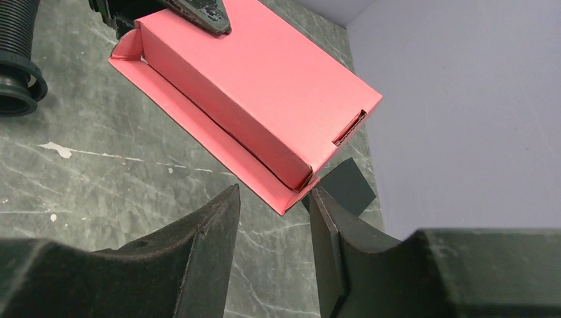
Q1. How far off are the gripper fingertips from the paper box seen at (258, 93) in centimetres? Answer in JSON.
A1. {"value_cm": 5.3}

